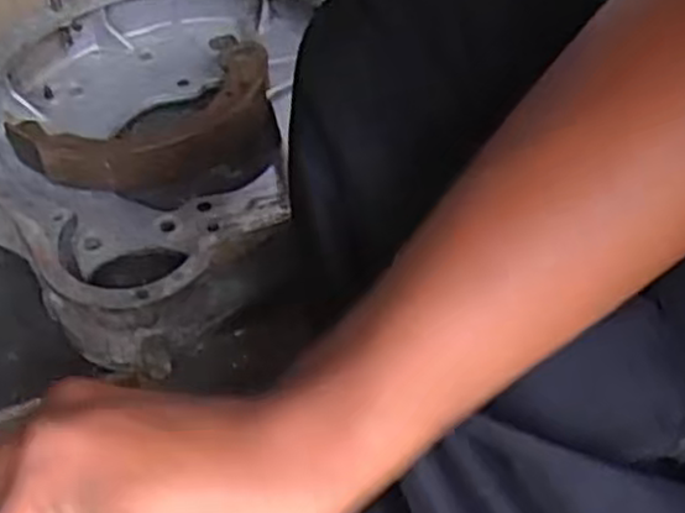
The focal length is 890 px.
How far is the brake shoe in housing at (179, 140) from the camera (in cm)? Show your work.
Edges: (15, 154), (268, 63)
True size ≈ 22.4 cm
Size in the image = √((268 - 15)² + (154 - 63)²) = 269 px
Depth = focal length × true size / size in the image = 890 × 22.4 / 269 = 74.1 cm
